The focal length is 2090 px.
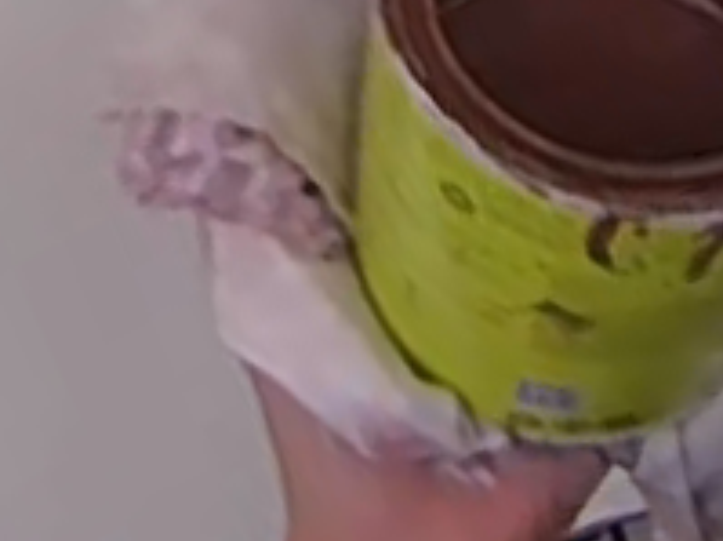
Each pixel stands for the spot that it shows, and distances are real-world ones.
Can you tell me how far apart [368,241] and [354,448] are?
0.048m

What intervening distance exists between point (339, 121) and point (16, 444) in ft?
3.208

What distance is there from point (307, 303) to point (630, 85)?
0.305 ft

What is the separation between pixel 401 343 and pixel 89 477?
969 mm

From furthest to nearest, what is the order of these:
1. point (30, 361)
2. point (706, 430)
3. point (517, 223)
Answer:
point (30, 361)
point (706, 430)
point (517, 223)

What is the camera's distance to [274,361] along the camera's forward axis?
1.568 ft

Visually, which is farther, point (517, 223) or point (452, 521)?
point (452, 521)

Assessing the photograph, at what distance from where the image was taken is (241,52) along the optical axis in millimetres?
461

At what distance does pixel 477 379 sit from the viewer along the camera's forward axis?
18.97 inches

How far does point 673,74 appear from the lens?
19.40 inches

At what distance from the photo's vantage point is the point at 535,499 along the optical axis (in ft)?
1.631

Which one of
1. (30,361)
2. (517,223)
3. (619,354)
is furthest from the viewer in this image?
(30,361)

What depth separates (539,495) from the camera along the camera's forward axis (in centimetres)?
49.8

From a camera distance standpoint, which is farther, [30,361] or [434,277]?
[30,361]

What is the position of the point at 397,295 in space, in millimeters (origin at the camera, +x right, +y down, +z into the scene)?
(8, 6, 486)

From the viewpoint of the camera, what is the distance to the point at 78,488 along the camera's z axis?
1.428 meters

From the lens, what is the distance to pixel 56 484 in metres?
1.424

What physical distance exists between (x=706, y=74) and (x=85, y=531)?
3.317ft

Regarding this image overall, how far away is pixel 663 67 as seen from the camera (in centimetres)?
49.3

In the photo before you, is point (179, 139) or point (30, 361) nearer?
point (179, 139)

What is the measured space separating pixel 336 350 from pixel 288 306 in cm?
1.5

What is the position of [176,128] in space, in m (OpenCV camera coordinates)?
(-0.041, -0.031, 0.455)

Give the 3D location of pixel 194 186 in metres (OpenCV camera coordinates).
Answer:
(-0.039, -0.019, 0.481)
